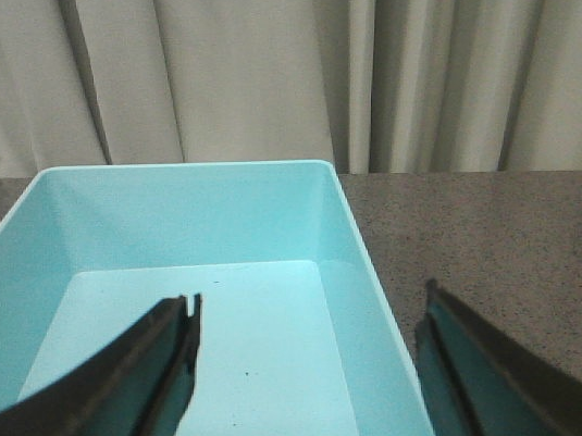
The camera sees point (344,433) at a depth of 13 in.
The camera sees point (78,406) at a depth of 3 in.
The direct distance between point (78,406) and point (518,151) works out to 29 in.
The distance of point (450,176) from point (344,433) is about 17 in.
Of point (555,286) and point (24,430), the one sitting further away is point (555,286).
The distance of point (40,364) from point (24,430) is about 14 in.
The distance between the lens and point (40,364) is 15 in.
